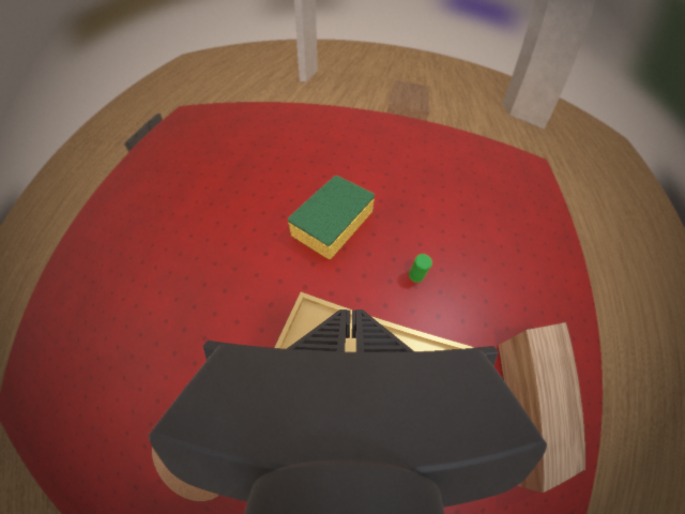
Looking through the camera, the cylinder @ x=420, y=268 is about 27.1 cm away.
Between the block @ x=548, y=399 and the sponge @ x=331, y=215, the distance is 30.2 cm.
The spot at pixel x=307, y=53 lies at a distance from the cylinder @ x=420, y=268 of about 254.0 cm.
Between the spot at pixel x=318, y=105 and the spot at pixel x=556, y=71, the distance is 254.6 cm.
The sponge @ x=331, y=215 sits 30.4 cm from the camera.
